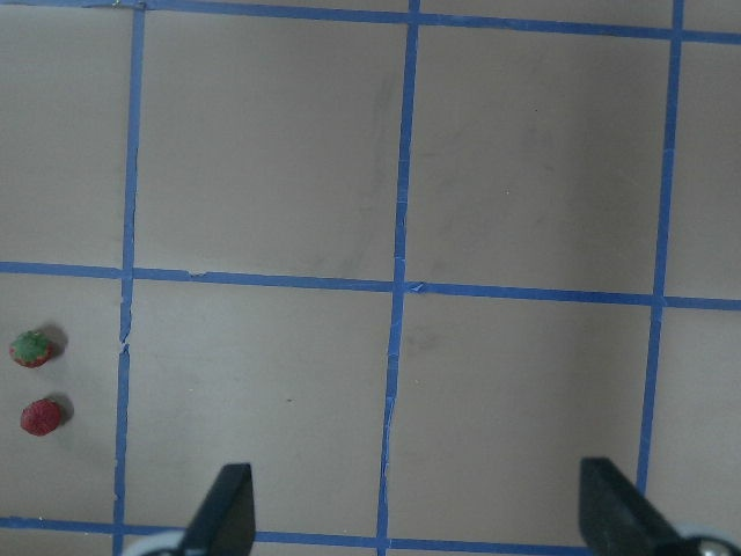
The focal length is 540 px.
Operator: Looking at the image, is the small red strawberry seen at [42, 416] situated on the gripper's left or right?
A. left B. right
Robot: A. left
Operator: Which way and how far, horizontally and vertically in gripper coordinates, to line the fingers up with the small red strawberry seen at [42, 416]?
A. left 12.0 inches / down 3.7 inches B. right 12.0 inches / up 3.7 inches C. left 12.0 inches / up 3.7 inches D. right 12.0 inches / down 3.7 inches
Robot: A. left 12.0 inches / down 3.7 inches
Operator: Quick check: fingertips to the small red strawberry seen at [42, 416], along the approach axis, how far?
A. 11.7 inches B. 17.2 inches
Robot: A. 11.7 inches
